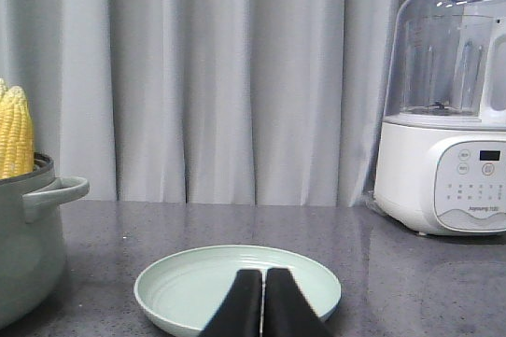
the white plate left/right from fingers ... Left: 81mm
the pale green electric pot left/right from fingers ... Left: 197mm
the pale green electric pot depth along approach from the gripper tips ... 232mm
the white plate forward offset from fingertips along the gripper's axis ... 305mm
